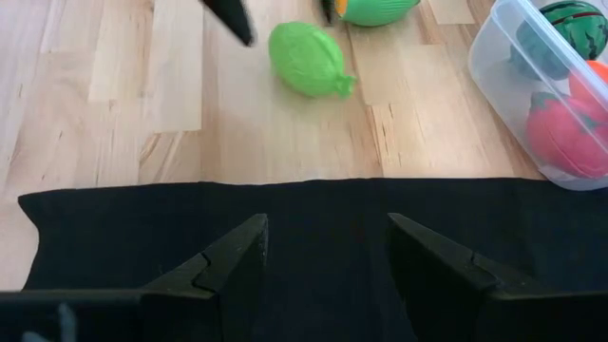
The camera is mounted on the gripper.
Input: State whether the red fruit seen at 564,145 lies to the right or left of the black cloth seen at 121,233 as seen in the image.
A. left
B. right
Output: B
Input: Which way does the red fruit seen at 564,145 have to go in the picture to reach the black cloth seen at 121,233? Up or down?
A. down
B. up
Output: A
Input: Is 4 cm of forward travel too little to carry the fingertips to the point where they line up with the black cloth seen at 121,233?
A. No
B. Yes
Output: B
